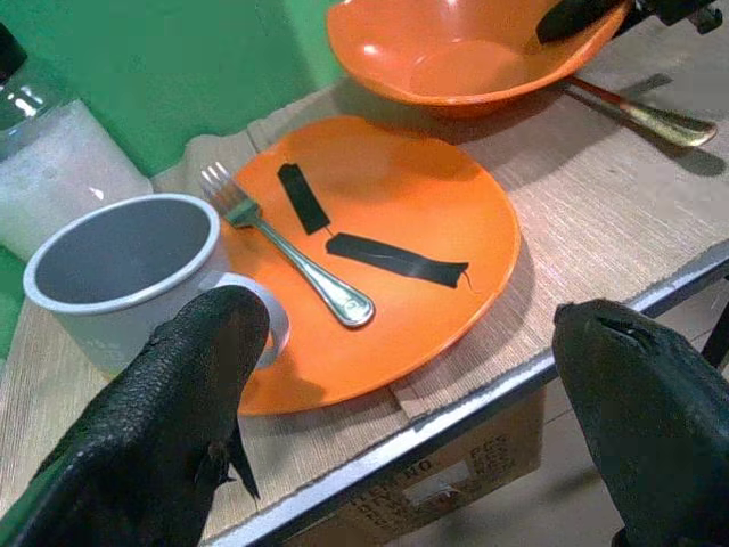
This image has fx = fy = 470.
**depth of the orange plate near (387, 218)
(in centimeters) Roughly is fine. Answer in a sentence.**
The camera sees the orange plate near (387, 218) at a depth of 29 cm.

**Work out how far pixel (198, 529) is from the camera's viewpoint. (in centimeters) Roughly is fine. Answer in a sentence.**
Relative to the camera, pixel (198, 529) sits at a depth of 7 cm.

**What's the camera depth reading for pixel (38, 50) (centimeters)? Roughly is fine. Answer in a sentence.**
The camera sees pixel (38, 50) at a depth of 33 cm.

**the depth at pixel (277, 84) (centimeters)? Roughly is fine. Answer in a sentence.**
Along the camera's viewing axis, pixel (277, 84) is 42 cm out.

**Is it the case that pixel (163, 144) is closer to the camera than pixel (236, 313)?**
nope

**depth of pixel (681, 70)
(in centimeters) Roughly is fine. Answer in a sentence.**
Pixel (681, 70) lies at roughly 31 cm from the camera.

